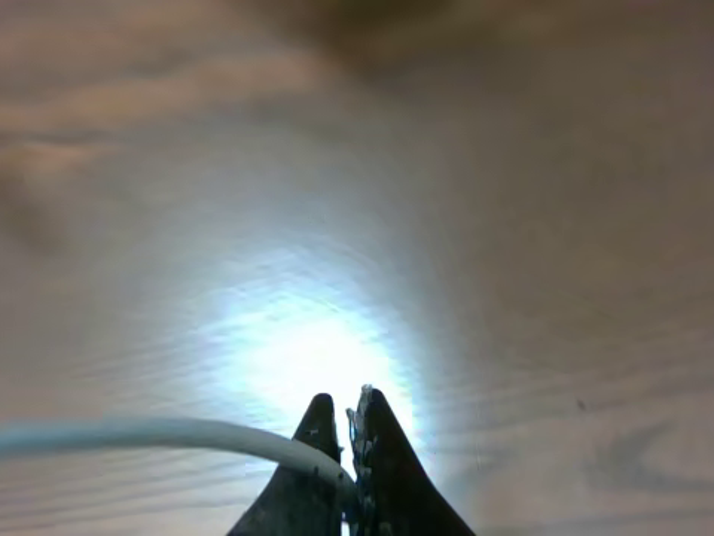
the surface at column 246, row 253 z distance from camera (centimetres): 20
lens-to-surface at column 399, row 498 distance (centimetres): 6
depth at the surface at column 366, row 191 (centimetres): 19
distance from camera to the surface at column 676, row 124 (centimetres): 18
